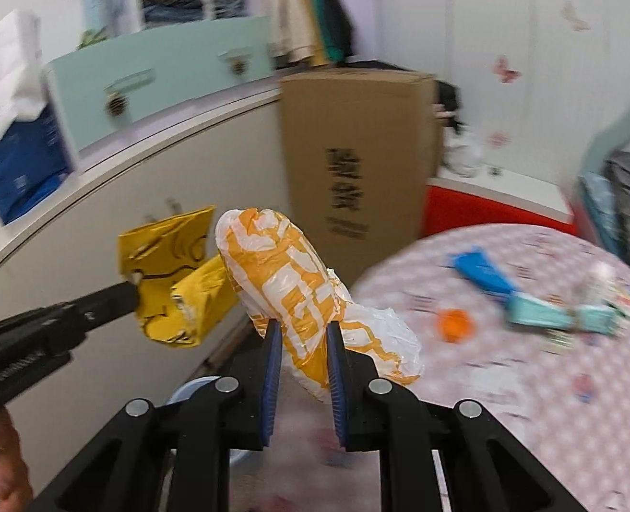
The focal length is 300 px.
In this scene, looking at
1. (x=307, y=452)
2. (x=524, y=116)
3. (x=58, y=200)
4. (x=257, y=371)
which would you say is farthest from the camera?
(x=524, y=116)

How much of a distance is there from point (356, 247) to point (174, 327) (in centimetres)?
95.2

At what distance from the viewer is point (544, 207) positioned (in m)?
0.932

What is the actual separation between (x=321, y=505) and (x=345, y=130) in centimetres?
85.1

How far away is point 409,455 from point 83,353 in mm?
743

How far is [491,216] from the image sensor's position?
106.1 centimetres

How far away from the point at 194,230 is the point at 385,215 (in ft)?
2.682

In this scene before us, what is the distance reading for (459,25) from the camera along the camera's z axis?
0.888 meters

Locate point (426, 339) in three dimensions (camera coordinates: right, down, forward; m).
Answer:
(0.094, 0.070, 0.228)

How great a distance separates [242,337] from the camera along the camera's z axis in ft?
3.501

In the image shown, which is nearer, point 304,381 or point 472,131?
point 304,381

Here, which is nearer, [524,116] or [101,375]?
[101,375]

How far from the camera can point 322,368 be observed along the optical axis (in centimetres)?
10.9

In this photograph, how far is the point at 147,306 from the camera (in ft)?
0.482

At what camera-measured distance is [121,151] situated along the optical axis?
578 mm

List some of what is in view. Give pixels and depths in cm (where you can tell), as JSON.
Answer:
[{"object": "orange-and-white plastic bag", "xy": [288, 287], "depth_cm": 11.4}, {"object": "table", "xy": [565, 392]}]

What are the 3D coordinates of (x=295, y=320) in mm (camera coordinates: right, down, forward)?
(-7, 24, 110)

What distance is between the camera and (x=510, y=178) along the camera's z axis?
1.114 meters
